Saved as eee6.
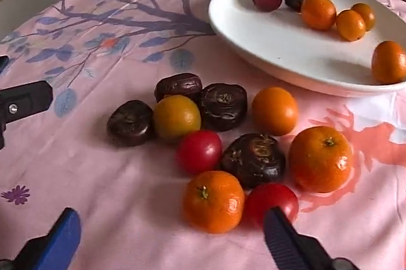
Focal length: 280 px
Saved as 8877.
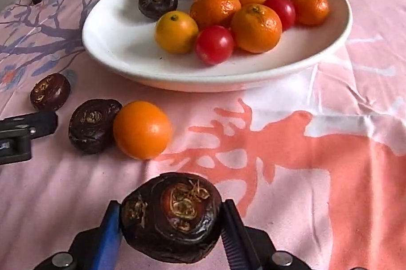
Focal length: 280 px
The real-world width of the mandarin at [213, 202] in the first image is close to 4 cm.
